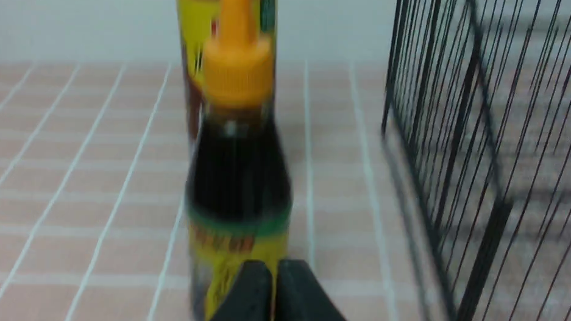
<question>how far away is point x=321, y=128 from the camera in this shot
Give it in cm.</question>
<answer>50.8cm</answer>
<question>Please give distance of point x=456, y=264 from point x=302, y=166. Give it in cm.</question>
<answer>14.9cm</answer>
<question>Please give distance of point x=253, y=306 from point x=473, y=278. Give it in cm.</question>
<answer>20.5cm</answer>
